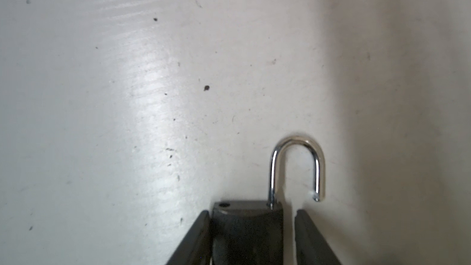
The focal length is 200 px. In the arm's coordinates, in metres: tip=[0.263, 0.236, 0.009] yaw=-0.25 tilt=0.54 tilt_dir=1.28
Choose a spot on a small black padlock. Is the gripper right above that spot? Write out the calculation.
Small black padlock: at (247, 243)
Going straight down, the gripper lands at: (252, 222)
Error right in the image: about -0.003 m
Error up in the image: about -0.005 m
Image right, in the arm's axes = (cos(yaw), sin(yaw)) = (cos(-0.25), sin(-0.25)) = (0.969, -0.247)
Image up, in the arm's axes = (-sin(yaw), cos(yaw)) = (0.247, 0.969)
Move = error right * image right + error up * image up = -0.003 * (0.969, -0.247) + (-0.005) * (0.247, 0.969) = (-0.004, -0.004) m
New position = tip + move = (0.263, 0.236) + (-0.004, -0.004) = (0.259, 0.232) m
Length of the move = sqrt((-0.004)^2 + (-0.004)^2) = 0.006 m
Lined up (within 0.02 m)? 0.006 < 0.02, so yes
